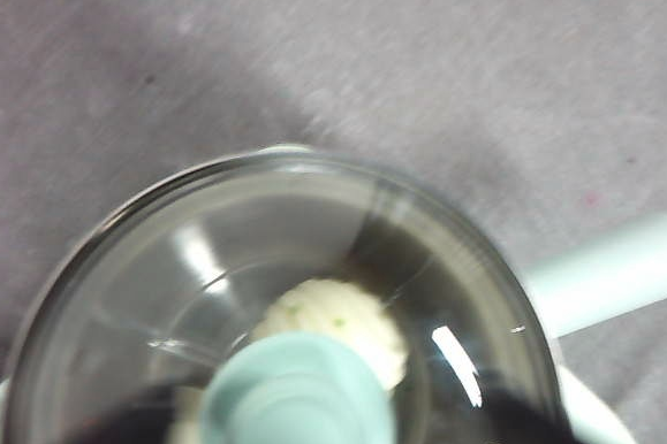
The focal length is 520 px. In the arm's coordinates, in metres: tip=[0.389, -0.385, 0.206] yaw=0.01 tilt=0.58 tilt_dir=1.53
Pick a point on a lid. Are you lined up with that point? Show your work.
Lid: at (255, 249)
Going straight down, the gripper lands at: (335, 389)
Offset right in the picture ≈ -0.024 m
Offset up in the picture ≈ 0.042 m
Picture right, in the arm's axes = (cos(yaw), sin(yaw)) = (cos(0.01), sin(0.01)) = (1.000, 0.010)
Picture up, in the arm's axes = (-sin(yaw), cos(yaw)) = (-0.010, 1.000)
Move = offset right · picture right + offset up · picture up = -0.024 · (1.000, 0.010) + 0.042 · (-0.010, 1.000) = (-0.024, 0.042) m
Target = tip + move = (0.389, -0.385) + (-0.024, 0.042) = (0.365, -0.343) m
Length of the move = √((-0.024)² + 0.042²) = 0.048 m
Lined up (within 0.02 m)? 0.048 ≥ 0.02, so no
